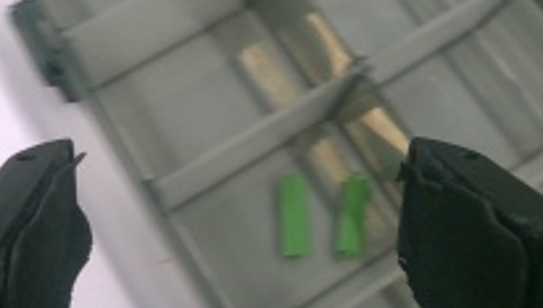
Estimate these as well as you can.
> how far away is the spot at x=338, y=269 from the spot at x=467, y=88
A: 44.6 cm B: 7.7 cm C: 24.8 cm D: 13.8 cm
B
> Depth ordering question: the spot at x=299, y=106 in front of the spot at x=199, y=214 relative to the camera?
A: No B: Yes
B
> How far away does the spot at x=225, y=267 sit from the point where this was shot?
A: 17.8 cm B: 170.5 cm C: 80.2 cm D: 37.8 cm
A
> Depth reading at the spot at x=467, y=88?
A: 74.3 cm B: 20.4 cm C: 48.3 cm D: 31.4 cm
B
